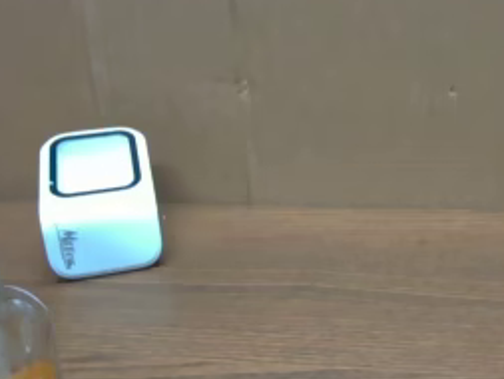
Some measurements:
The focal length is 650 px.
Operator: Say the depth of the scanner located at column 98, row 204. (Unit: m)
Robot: About 0.512 m
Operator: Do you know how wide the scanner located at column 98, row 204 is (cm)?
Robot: About 8.8 cm
